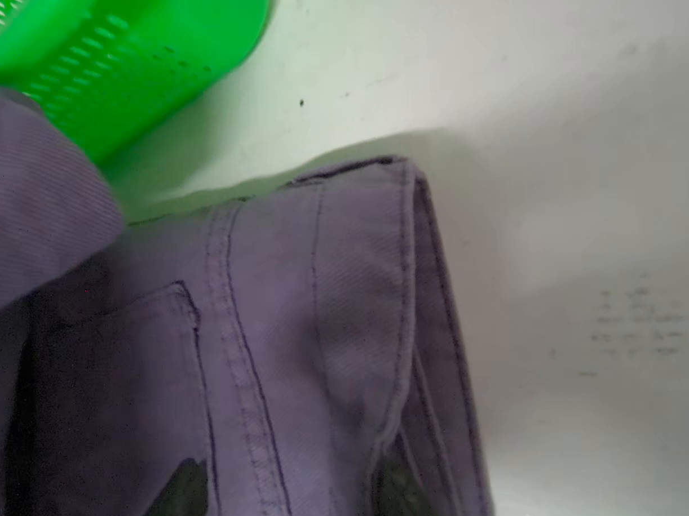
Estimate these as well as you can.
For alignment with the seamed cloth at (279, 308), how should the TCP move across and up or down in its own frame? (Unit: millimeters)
Left: 4 mm / up: 24 mm

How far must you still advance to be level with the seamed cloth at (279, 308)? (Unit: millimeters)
36 mm

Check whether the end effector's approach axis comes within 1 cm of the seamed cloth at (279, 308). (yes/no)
No

